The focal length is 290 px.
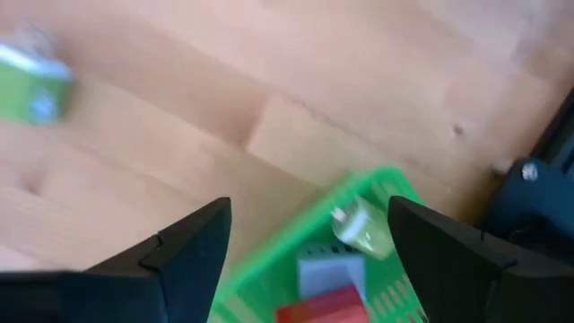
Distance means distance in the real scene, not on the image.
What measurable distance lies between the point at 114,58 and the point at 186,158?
8.0 cm

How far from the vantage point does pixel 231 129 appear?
20.3cm

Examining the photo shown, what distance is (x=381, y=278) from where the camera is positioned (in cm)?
22.7

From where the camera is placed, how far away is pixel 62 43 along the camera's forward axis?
0.617ft

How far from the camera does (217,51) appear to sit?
0.19 m

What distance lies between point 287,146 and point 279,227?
0.06 metres

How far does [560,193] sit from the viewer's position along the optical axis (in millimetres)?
194

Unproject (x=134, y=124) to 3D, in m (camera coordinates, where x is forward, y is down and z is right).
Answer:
(0.199, -0.025, -0.104)

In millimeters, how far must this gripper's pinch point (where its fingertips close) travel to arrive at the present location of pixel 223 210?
34

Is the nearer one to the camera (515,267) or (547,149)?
(515,267)

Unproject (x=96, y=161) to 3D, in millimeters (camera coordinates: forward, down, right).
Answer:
(202, 1, -133)

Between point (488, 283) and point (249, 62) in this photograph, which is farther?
point (249, 62)

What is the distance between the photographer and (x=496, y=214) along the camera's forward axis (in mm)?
196

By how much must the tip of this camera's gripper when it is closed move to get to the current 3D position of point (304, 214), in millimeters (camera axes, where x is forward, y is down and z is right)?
(105, 21, 3)

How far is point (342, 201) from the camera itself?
0.533ft

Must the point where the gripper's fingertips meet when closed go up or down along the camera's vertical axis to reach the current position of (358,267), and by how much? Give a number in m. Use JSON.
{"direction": "down", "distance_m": 0.051}

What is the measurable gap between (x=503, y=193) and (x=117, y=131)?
0.871 feet

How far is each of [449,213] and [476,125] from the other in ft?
0.23

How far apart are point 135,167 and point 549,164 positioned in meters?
0.29

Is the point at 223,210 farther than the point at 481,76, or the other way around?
the point at 481,76

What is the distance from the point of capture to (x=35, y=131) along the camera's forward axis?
19.7 cm

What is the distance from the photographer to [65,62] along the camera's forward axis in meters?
0.19

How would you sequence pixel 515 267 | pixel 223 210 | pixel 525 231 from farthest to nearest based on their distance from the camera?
1. pixel 525 231
2. pixel 223 210
3. pixel 515 267

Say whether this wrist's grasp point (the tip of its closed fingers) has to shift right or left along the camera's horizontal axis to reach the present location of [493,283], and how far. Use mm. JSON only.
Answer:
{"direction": "right", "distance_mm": 32}

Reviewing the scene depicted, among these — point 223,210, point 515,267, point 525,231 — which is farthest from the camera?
point 525,231

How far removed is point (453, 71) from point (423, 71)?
2.1 centimetres

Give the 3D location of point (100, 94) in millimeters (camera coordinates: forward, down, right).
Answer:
(195, -45, -125)
